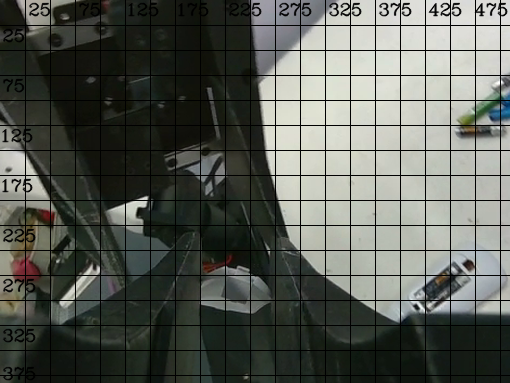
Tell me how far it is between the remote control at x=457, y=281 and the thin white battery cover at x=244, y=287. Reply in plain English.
The real-world distance between the remote control at x=457, y=281 and the thin white battery cover at x=244, y=287 is approximately 28.2 centimeters.

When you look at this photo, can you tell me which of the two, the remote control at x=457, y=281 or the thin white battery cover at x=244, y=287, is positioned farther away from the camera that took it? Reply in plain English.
Of the remote control at x=457, y=281 and the thin white battery cover at x=244, y=287, the camera is farther from the remote control.

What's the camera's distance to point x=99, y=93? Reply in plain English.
From where the picture was taken, point x=99, y=93 is about 19.9 centimeters away.

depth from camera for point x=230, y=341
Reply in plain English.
The camera is separated from point x=230, y=341 by 52.3 centimeters.

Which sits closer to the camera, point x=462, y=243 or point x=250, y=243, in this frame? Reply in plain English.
Between point x=462, y=243 and point x=250, y=243, the one that comes first in depth is point x=462, y=243.

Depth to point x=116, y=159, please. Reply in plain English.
The estimated depth of point x=116, y=159 from the camera is 21.2 centimeters.

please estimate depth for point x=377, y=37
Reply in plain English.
Looking through the camera, point x=377, y=37 is about 55.9 centimeters away.

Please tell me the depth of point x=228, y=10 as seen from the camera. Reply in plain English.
Looking through the camera, point x=228, y=10 is about 18.3 centimeters away.

